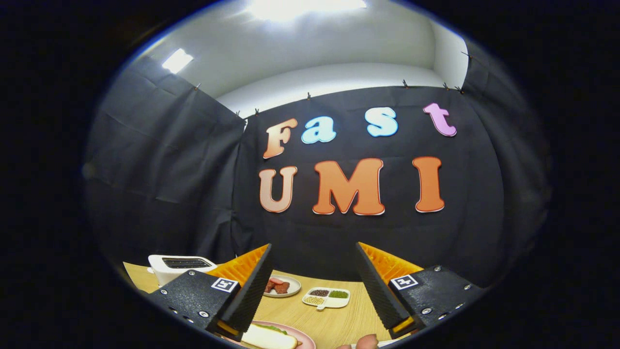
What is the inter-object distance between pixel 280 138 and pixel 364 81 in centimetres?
89.9

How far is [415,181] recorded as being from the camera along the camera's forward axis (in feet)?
2.154

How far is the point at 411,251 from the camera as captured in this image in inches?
22.55

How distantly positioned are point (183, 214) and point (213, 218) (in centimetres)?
24.7

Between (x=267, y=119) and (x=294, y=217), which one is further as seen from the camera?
(x=267, y=119)

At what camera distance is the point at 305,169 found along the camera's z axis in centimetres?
93.5

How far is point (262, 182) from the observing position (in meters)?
1.063

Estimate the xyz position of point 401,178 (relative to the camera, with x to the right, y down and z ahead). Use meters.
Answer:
(0.419, -0.013, 0.691)

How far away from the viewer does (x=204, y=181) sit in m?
0.931

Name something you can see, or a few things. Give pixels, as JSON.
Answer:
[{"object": "pale bread slice", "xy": [269, 338]}, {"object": "pink plate", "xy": [302, 337]}, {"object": "wooden table", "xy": [334, 322]}, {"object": "white toaster", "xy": [180, 266]}]

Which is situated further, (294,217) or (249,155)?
(249,155)

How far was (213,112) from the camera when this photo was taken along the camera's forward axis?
1022 mm

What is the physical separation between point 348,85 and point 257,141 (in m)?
0.937

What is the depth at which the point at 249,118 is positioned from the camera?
132.8cm

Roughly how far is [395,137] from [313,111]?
1.988ft

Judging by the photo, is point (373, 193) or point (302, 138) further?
point (302, 138)

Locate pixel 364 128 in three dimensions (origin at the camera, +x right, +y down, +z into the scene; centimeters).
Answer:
(28.3, -34.7, 83.8)

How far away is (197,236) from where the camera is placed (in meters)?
0.832
